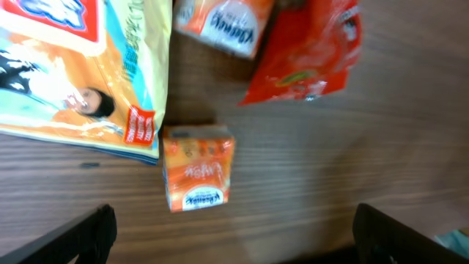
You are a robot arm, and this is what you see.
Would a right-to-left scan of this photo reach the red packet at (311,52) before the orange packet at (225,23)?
yes
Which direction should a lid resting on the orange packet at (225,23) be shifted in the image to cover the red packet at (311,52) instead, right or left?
right
